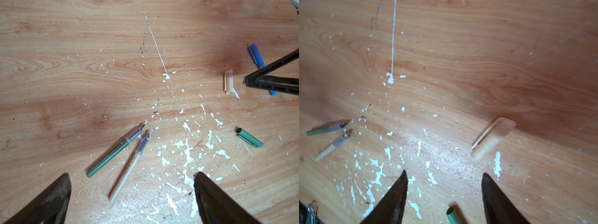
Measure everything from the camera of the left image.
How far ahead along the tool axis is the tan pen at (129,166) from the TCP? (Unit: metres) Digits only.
0.085
